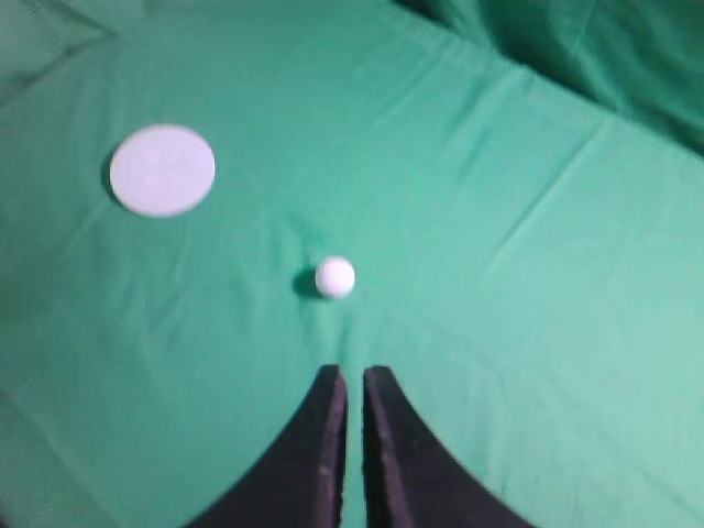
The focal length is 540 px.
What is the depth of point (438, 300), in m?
0.56
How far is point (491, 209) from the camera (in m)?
0.61
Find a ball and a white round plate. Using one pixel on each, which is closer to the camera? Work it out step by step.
Ball: at (336, 272), depth ≈ 53.8 cm
White round plate: at (162, 167), depth ≈ 65.1 cm
Depths: 53.8 < 65.1
Closer to the camera: ball
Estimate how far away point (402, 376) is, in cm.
52.5
